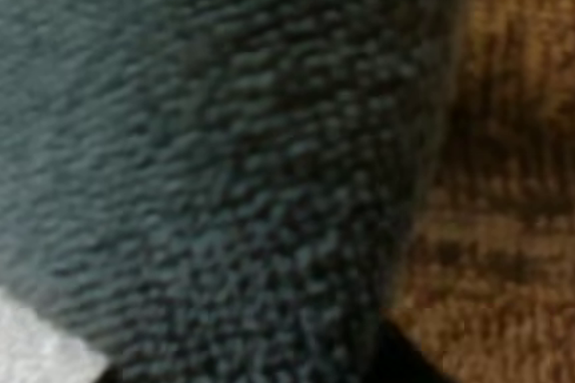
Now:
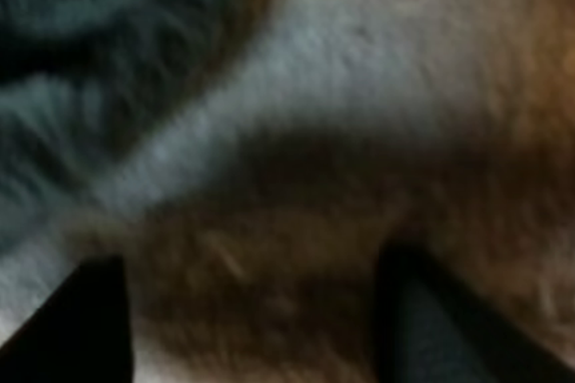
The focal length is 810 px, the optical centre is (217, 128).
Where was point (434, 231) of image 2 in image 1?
out of view
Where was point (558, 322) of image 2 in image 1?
out of view
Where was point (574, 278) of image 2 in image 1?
out of view
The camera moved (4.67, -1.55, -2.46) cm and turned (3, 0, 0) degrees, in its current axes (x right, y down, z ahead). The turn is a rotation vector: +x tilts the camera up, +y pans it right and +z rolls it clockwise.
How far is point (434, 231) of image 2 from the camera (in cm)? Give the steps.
Same point in image 1: out of view, so can't triangulate
Depth ~ 12.3 cm
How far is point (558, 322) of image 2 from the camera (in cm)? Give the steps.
Same point in image 1: out of view, so can't triangulate
Depth ~ 12.2 cm
